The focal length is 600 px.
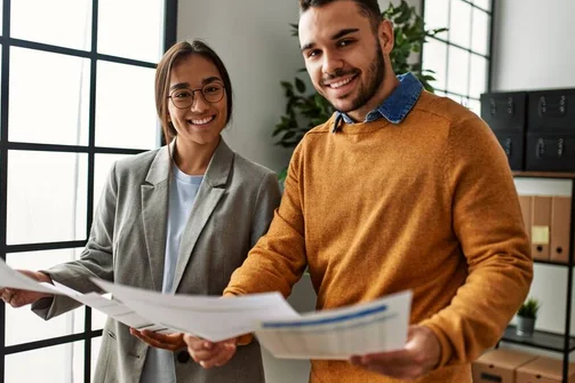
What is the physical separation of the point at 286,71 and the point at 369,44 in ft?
4.44

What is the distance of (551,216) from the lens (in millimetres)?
3154

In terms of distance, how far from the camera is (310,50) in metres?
1.18

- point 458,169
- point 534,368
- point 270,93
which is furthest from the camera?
point 534,368

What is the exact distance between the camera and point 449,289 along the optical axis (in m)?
1.08

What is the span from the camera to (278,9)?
243 cm

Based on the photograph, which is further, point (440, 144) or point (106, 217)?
point (106, 217)

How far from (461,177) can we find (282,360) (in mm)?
1577

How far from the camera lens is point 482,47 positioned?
4.02m

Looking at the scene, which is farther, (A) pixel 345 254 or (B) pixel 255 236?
(B) pixel 255 236

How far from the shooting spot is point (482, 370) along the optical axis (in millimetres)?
3332

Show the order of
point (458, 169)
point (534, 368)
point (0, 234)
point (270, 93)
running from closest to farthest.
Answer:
point (458, 169), point (0, 234), point (270, 93), point (534, 368)

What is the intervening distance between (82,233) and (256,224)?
80 cm

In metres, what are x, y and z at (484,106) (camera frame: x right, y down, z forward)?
(1.13, -0.49, 3.43)

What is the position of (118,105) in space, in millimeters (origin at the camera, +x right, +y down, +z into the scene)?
(-568, -288, 1998)

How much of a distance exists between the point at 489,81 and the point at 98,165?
3010mm

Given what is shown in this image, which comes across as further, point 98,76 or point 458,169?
point 98,76

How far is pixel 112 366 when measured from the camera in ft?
4.75

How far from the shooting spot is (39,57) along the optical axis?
5.81 feet

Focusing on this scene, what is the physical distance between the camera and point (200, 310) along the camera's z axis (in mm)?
789

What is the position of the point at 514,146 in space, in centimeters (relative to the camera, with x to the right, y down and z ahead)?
(126, -25, 331)

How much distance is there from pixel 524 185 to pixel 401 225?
3.04 m

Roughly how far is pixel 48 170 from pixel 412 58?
2.06m
